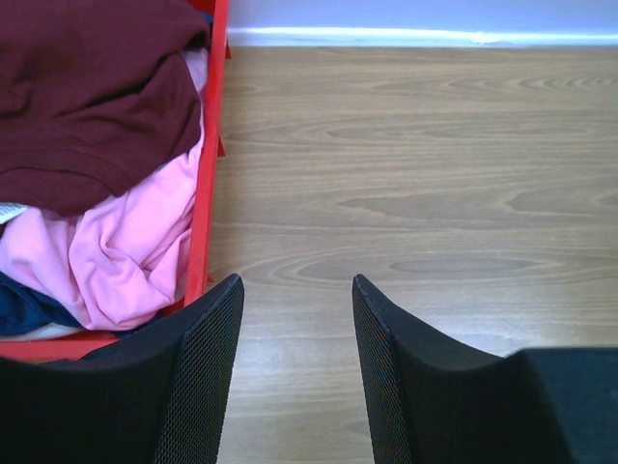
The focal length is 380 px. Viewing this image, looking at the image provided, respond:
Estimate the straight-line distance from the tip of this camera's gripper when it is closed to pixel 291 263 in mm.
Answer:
239

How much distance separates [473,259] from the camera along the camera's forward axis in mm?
395

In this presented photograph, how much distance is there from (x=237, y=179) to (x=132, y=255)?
14.7 cm

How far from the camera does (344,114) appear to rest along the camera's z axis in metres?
0.46

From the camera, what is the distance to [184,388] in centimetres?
8.2

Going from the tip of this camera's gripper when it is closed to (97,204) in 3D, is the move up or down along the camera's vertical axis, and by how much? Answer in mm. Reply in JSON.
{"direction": "up", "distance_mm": 45}

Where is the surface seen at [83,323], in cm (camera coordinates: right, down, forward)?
(-18.1, 6.9, 29.7)

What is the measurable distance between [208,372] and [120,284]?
24.6cm

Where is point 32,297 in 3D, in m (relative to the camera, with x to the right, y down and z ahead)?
(-0.221, 0.048, 0.296)

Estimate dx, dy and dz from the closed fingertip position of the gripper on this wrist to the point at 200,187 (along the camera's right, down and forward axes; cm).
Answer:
(-9.1, -6.2, 18.2)

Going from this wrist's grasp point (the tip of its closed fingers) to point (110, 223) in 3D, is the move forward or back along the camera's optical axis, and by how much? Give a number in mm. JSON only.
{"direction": "forward", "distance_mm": 158}

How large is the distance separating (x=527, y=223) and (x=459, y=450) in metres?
0.42

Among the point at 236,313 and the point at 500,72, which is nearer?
the point at 236,313

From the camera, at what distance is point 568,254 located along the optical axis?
0.40 meters

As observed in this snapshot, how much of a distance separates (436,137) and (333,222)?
0.17 m

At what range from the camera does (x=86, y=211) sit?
303 mm

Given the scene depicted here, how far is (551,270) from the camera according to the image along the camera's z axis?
0.39m

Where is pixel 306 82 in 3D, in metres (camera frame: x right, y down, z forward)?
(-0.006, -0.194, 0.475)

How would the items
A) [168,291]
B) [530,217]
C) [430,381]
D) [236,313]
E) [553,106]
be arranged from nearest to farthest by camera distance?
[430,381], [236,313], [168,291], [530,217], [553,106]

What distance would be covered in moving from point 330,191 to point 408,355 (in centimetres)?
35.4

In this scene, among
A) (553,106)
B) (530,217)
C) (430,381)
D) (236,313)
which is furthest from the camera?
(553,106)

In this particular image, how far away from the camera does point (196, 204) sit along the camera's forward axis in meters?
0.33

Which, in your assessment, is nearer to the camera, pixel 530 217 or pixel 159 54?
pixel 159 54

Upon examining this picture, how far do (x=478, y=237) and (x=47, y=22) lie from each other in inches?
17.40

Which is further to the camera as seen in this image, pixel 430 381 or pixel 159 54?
pixel 159 54

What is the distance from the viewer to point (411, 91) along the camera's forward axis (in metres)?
0.47

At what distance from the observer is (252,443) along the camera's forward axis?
12.90 inches
